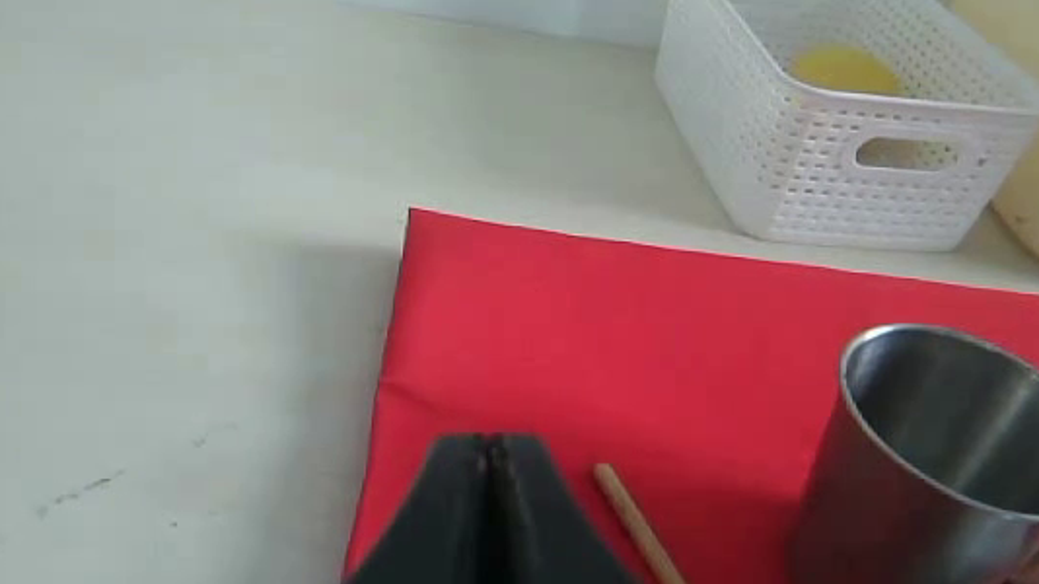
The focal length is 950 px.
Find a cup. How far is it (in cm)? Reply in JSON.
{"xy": [958, 456], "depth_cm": 31.9}
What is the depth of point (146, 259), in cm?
41.1
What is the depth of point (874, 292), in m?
0.438
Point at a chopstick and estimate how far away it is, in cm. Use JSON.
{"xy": [633, 520], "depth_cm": 32.5}
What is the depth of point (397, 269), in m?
0.430
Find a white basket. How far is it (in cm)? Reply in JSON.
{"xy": [806, 164], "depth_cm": 45.9}
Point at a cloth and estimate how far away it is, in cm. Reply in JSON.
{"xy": [680, 368], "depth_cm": 38.8}
